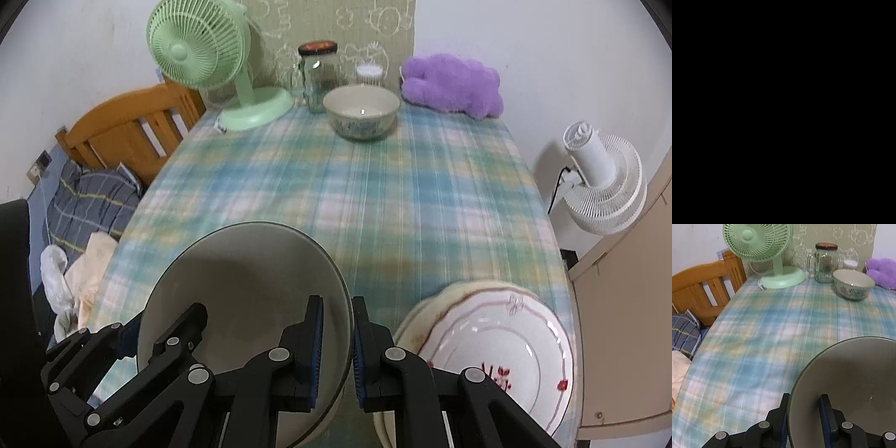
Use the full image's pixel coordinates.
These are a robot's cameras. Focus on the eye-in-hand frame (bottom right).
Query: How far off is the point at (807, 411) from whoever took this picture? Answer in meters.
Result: About 0.097 m from the camera.
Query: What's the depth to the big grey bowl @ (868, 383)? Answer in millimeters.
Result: The camera is 122 mm from the big grey bowl @ (868, 383).
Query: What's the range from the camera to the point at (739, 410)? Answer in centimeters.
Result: About 22.4 cm from the camera.
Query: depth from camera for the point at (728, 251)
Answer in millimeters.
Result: It's roughly 532 mm from the lens.
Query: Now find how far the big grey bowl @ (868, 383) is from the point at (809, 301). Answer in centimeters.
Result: 31.7 cm
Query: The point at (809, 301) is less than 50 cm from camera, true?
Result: Yes.
